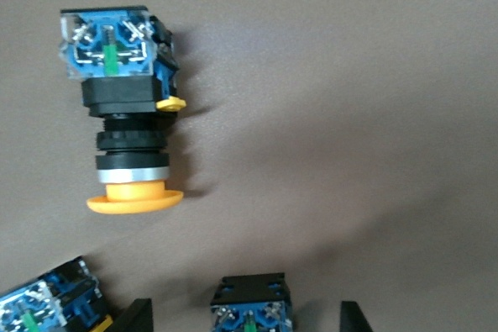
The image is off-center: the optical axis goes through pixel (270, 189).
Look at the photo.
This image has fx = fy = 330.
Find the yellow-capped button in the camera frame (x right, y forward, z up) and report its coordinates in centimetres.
(-5.7, 12.4, 3.0)

